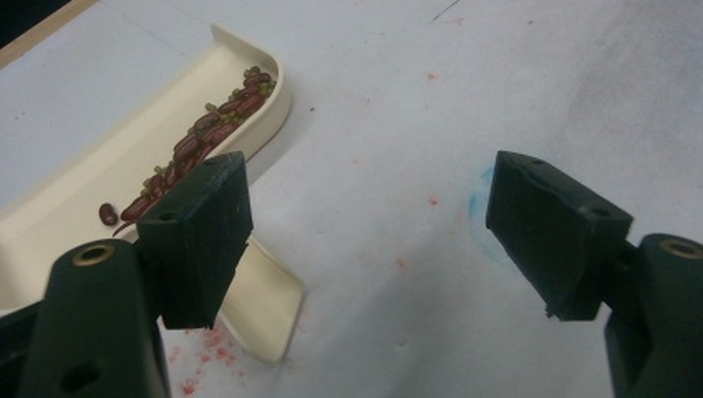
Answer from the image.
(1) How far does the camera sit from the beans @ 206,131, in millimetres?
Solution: Around 193 mm.
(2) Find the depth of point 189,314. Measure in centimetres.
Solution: Around 8.0 cm.
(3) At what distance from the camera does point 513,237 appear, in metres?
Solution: Around 0.098 m.
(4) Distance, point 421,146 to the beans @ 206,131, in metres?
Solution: Around 0.115 m.
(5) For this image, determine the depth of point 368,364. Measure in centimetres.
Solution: Around 12.5 cm.
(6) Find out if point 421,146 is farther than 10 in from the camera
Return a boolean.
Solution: False
